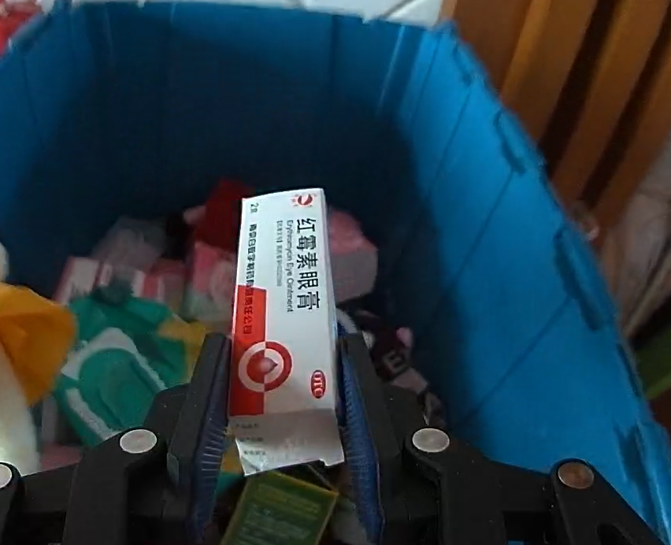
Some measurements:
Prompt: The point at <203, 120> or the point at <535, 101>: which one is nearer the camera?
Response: point at <203, 120>

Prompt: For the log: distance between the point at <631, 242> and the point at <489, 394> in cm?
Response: 83.5

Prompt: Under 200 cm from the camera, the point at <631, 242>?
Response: Yes

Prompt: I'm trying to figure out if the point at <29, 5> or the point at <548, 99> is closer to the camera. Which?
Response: point at <29, 5>

